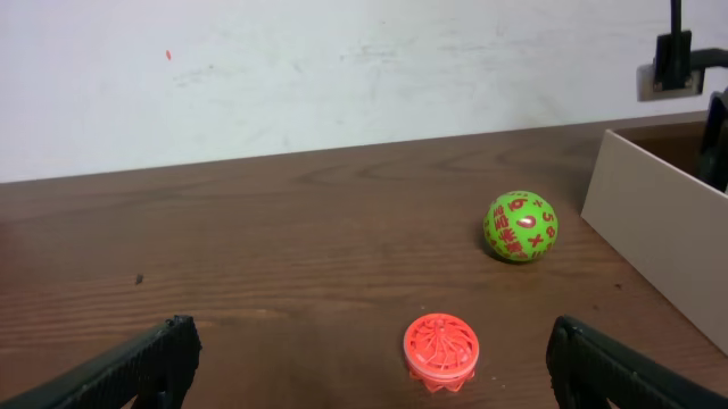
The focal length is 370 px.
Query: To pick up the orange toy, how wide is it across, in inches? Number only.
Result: 2.0
